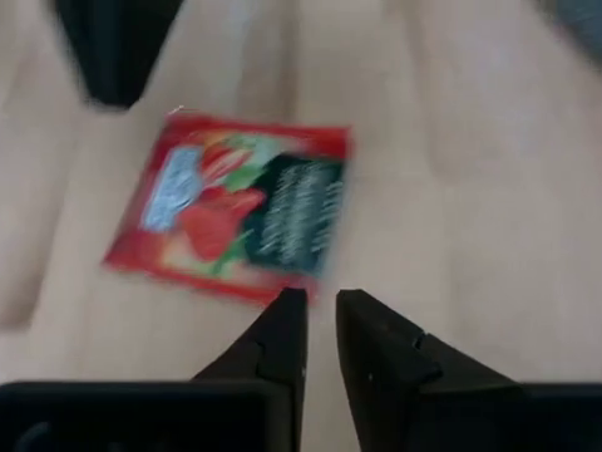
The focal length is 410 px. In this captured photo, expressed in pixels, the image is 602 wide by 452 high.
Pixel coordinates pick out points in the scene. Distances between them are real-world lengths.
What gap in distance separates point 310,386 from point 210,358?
33 mm

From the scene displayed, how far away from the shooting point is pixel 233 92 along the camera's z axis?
0.17 meters

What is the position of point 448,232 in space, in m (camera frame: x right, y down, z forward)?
(0.045, 0.002, 0.129)

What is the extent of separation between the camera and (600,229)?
0.12m

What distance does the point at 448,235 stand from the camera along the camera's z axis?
0.13 metres

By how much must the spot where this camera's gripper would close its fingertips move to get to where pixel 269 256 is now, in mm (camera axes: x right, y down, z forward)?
(-16, -9, 26)

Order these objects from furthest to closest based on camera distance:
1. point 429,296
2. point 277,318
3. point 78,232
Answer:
point 78,232, point 429,296, point 277,318

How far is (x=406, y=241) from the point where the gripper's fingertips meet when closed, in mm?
37

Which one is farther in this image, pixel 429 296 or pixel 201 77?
pixel 201 77

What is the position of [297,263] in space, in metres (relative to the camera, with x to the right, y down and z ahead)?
(-0.001, 0.012, 0.133)

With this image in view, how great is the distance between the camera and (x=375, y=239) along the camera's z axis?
0.13 meters

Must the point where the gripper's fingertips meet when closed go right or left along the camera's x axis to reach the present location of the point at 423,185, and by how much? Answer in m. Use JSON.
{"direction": "right", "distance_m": 0.035}

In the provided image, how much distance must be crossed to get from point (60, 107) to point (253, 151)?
98mm

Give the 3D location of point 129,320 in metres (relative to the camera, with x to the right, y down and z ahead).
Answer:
(-0.058, 0.032, 0.136)

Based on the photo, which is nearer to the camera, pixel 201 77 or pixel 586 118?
pixel 586 118

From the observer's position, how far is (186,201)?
0.15m

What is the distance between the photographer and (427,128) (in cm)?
14.4

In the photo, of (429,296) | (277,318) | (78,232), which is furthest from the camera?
(78,232)

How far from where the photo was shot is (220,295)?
13.4 cm

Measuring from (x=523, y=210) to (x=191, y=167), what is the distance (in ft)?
0.38

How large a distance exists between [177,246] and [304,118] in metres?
0.07

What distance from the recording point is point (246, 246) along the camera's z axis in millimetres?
139

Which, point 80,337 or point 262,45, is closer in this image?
point 80,337

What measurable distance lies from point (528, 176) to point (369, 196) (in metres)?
0.05

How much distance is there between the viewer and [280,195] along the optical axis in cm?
14.3

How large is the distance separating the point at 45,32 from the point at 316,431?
0.22m

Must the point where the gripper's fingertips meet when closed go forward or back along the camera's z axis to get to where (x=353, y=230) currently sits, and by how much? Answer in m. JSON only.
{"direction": "forward", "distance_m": 0.025}
